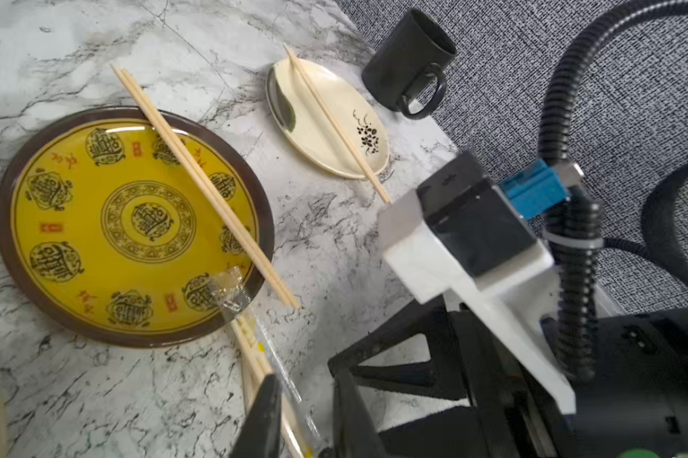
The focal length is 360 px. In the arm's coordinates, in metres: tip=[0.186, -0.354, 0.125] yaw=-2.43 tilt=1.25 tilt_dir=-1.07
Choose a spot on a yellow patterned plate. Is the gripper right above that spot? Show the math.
Yellow patterned plate: at (117, 244)
Spot straight below the gripper: (176, 446)
Gap right in the picture ≈ -0.054 m
Gap up in the picture ≈ 0.083 m
Picture right, in the arm's axes = (cos(yaw), sin(yaw)) = (cos(-2.43), sin(-2.43)) = (-0.757, -0.653)
Picture up, in the arm's axes = (-sin(yaw), cos(yaw)) = (0.653, -0.757)
Move = gap right × picture right + gap up × picture up = -0.054 × (-0.757, -0.653) + 0.083 × (0.653, -0.757) = (0.095, -0.028) m
Target = tip + move = (0.186, -0.354) + (0.095, -0.028) = (0.281, -0.382) m
Length of the move = √(0.095² + (-0.028)²) = 0.099 m
Lined up (within 0.02 m)? 0.099 ≥ 0.02, so no
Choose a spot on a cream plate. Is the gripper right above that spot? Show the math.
Cream plate: at (301, 120)
Spot straight below the gripper: (176, 446)
Gap right in the picture ≈ 0.064 m
Gap up in the picture ≈ 0.253 m
Picture right, in the arm's axes = (cos(yaw), sin(yaw)) = (cos(-2.43), sin(-2.43)) = (-0.757, -0.653)
Picture up, in the arm's axes = (-sin(yaw), cos(yaw)) = (0.653, -0.757)
Move = gap right × picture right + gap up × picture up = 0.064 × (-0.757, -0.653) + 0.253 × (0.653, -0.757) = (0.117, -0.233) m
Target = tip + move = (0.186, -0.354) + (0.117, -0.233) = (0.303, -0.587) m
Length of the move = √(0.117² + (-0.233)²) = 0.261 m
Lined up (within 0.02 m)? 0.261 ≥ 0.02, so no
